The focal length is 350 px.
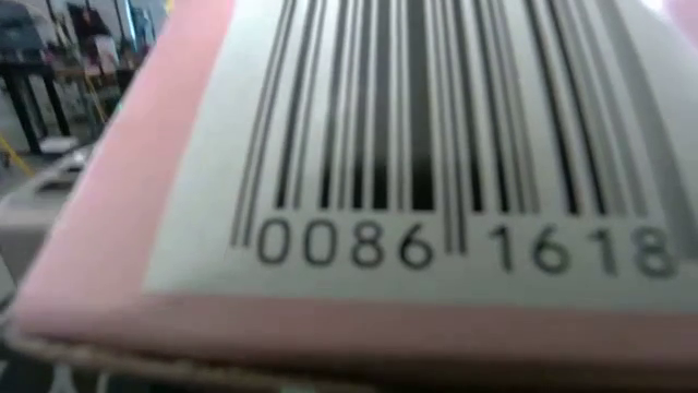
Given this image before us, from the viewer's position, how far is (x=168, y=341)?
24mm

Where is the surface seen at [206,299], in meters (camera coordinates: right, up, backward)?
(-0.010, -0.007, -0.025)

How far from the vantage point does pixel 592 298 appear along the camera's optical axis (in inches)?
0.95

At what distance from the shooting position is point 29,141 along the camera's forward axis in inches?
126.09

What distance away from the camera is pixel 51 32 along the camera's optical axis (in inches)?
117.76

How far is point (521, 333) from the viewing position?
23 millimetres

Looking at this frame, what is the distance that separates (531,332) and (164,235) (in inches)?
1.07

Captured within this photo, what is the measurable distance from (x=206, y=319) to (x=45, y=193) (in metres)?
0.558

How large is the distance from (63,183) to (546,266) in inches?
23.01

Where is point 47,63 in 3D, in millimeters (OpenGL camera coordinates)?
(-2674, 1204, -3069)

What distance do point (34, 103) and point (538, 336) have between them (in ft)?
14.285

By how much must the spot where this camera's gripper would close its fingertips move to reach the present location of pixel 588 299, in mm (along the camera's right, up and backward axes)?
(6, 12, 85)

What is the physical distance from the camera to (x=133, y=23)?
3076mm

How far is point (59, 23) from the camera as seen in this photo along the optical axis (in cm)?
297.6

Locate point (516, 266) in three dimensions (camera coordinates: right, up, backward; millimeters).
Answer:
(12, -5, -25)

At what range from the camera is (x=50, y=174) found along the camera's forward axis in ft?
1.581

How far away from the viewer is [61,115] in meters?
3.253

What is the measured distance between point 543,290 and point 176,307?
0.085ft
